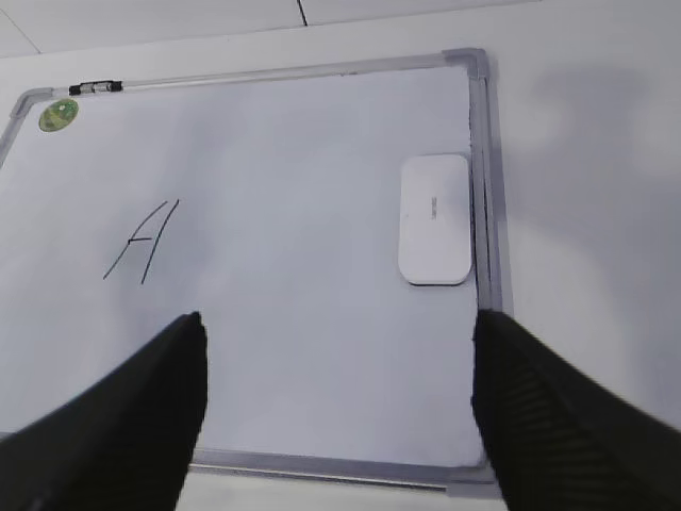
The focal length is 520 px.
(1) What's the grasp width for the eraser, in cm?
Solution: 6.1
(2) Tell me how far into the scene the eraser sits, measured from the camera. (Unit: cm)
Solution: 46.4
